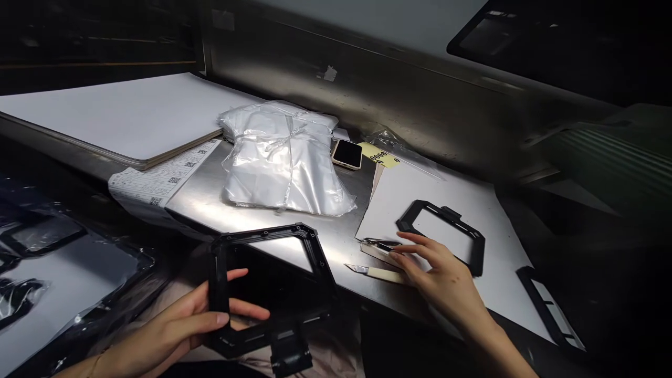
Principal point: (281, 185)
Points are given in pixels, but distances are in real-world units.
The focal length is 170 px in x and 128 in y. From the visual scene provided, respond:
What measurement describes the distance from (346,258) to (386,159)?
1.292 feet

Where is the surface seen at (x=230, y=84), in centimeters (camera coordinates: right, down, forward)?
(-18.0, -47.5, 59.0)

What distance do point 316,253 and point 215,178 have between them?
223 mm

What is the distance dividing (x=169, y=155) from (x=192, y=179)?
6.5cm

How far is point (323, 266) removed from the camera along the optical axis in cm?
20.8

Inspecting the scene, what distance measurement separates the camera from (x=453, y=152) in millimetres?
512

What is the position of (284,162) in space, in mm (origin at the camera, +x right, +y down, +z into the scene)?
(7, -60, 322)

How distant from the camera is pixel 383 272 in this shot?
22.3cm

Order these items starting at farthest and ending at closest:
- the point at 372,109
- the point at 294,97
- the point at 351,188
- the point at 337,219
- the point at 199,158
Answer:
the point at 294,97, the point at 372,109, the point at 351,188, the point at 199,158, the point at 337,219

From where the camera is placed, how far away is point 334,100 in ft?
1.674

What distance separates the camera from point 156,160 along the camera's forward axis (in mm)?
259

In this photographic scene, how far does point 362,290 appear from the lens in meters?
0.209

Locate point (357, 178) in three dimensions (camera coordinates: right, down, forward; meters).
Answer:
(0.175, -0.021, 0.380)

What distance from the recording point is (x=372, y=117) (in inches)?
20.02

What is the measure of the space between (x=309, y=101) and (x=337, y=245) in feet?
1.873

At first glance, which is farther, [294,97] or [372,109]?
[294,97]

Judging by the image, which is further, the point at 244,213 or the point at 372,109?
the point at 372,109

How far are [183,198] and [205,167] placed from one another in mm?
91

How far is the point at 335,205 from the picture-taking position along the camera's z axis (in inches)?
11.13

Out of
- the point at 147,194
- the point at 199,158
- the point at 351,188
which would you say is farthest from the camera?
the point at 351,188

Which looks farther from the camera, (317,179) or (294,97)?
(294,97)

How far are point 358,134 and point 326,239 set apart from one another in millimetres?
499

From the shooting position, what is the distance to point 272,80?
20.90 inches
